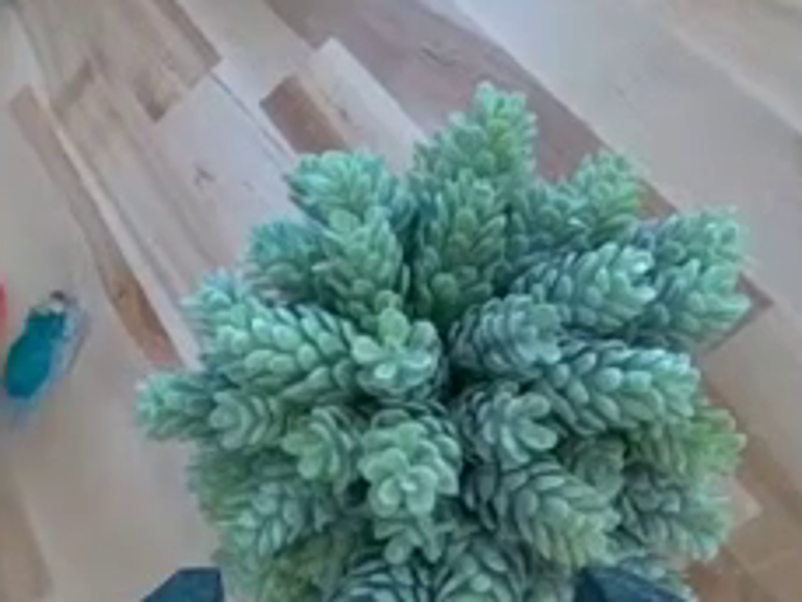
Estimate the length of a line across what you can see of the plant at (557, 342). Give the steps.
Physical size ≈ 13.9 cm
Opposite edges: (217, 530), (741, 241)
Size in the image = √((741 - 217)² + (530 - 241)²) = 598 px
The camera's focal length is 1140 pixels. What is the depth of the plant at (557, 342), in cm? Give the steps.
Distance from the camera = focal length · physical size / size in the image = 1140 · 13.9 / 598 = 26.5 cm
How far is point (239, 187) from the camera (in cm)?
48.7
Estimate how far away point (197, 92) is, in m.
0.522
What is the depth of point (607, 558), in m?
0.266
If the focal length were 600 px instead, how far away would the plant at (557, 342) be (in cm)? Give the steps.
Distance from the camera = focal length · physical size / size in the image = 600 · 13.9 / 598 = 13.9 cm
